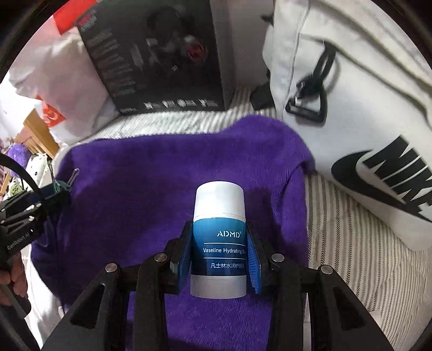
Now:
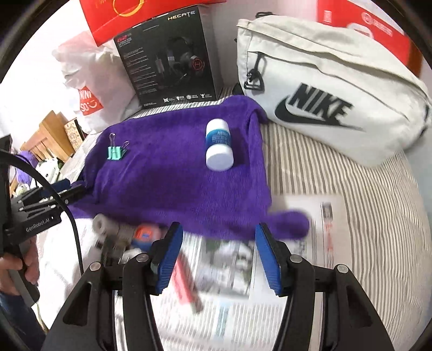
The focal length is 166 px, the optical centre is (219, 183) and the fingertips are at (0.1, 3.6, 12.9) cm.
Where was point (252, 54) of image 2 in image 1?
[309, 45]
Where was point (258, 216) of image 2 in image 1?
out of view
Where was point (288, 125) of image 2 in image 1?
[348, 192]
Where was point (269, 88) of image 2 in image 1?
[335, 122]
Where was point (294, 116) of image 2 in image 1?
[363, 183]
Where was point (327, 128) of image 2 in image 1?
[404, 214]
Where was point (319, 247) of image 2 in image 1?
out of view
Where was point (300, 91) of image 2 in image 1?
[392, 150]
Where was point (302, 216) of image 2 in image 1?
out of view
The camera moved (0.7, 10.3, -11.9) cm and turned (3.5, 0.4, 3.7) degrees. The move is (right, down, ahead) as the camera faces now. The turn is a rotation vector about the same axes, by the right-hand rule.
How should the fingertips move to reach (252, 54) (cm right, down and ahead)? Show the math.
In image 1: (309, 45)
Lens distortion: too large to triangulate
Depth ≈ 20.1 cm
Right of the camera ≈ 5.3 cm
Down from the camera ≈ -20.4 cm
Offset = (right, down, depth) − fingertips = (5.3, -20.4, 20.1) − (0.1, 3.6, 12.9) = (5.2, -24.0, 7.2) cm
Would closing now pinch that exact spot? no
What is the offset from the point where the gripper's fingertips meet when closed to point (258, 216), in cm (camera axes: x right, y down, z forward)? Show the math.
In image 1: out of view, so can't triangulate
Depth ≈ 14.8 cm
Right of the camera = (x − centre x) × depth ÷ focal length = (258 − 219) × 14.8 ÷ 166 = 3.5 cm
Down from the camera = (y − centre y) × depth ÷ focal length = (216 − 183) × 14.8 ÷ 166 = 2.9 cm
Offset = (right, down, depth) − fingertips = (3.5, 2.9, 14.8) − (0.1, 3.6, 12.9) = (3.4, -0.7, 1.9) cm
Would closing now pinch that exact spot? no
